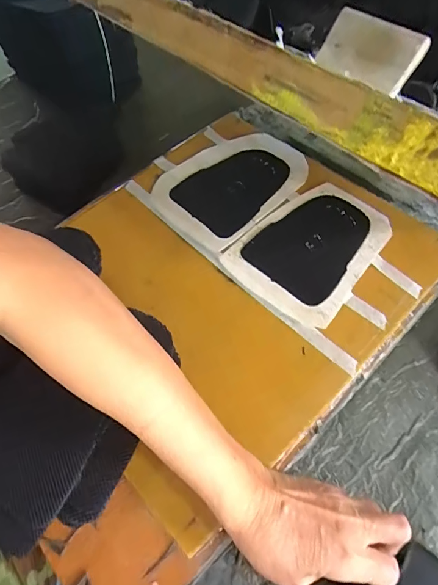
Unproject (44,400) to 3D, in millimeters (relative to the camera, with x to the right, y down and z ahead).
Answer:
(-134, 84, 295)

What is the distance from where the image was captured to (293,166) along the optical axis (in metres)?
0.491

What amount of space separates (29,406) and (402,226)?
0.412m

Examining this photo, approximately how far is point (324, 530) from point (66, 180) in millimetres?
639

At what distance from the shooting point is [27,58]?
563 millimetres

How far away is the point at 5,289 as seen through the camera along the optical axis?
205 millimetres

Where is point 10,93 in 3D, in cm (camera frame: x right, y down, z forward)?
(-37.9, -36.2, 69.6)

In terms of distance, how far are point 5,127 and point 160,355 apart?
58.0cm

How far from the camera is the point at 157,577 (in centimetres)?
28.1

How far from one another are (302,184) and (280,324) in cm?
19.4

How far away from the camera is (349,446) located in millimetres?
361

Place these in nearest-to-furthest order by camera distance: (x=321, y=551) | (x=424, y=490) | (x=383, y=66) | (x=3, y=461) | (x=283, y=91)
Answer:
1. (x=283, y=91)
2. (x=321, y=551)
3. (x=3, y=461)
4. (x=424, y=490)
5. (x=383, y=66)

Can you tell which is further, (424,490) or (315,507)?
(424,490)

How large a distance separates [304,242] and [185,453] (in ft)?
0.887

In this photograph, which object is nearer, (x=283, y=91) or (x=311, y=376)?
(x=283, y=91)

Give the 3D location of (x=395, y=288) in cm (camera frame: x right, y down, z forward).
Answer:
(18.2, -0.4, 39.5)

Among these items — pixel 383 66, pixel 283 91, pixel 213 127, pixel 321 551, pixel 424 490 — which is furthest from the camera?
pixel 213 127

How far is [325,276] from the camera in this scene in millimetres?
402

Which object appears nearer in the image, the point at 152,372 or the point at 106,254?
the point at 152,372

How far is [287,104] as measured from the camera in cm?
22.6

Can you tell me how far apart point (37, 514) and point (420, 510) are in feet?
1.006

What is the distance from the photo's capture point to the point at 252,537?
0.253 meters

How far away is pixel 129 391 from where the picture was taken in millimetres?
233
